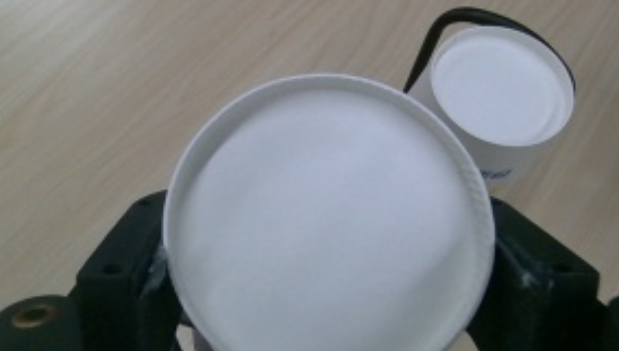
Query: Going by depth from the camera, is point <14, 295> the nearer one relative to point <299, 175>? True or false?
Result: false
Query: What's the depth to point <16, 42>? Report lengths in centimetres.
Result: 33.6 centimeters
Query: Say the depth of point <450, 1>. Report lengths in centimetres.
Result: 38.5 centimeters
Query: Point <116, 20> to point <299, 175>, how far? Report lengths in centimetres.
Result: 32.6 centimeters
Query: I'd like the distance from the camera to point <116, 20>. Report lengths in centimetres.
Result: 35.1 centimeters
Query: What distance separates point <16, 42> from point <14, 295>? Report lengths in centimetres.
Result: 19.0 centimeters
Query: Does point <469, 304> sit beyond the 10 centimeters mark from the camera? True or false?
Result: false
